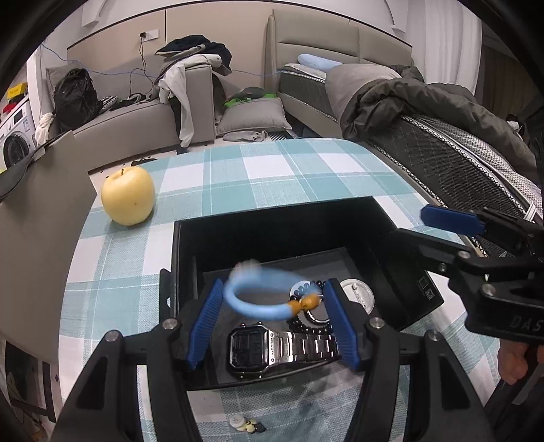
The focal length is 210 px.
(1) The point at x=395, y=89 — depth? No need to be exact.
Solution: around 47 cm
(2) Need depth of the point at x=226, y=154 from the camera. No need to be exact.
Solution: around 37 cm
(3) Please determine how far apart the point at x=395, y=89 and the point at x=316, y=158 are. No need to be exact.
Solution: around 46 cm
